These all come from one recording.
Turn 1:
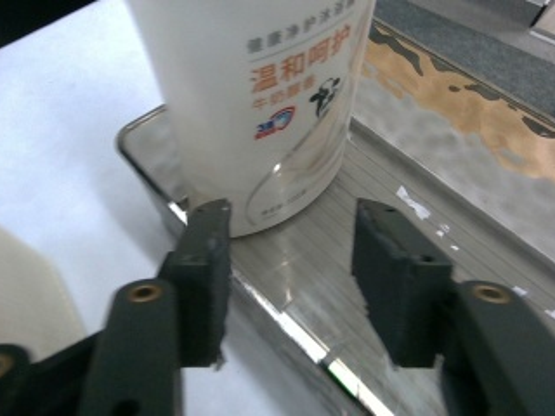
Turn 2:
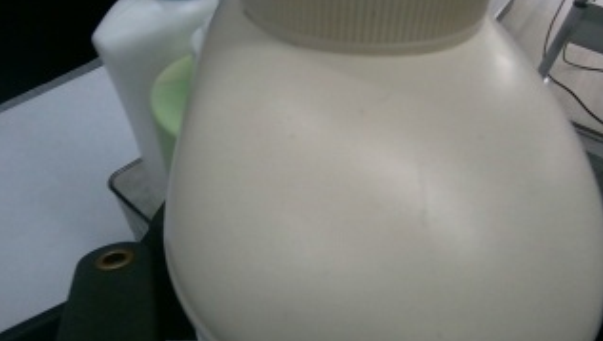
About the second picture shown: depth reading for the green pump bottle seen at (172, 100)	19.2 cm
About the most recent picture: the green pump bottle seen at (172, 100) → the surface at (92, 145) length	27.5 cm
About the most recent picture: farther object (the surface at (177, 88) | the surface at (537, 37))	the surface at (537, 37)
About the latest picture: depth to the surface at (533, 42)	182.6 cm
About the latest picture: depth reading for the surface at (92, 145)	42.1 cm
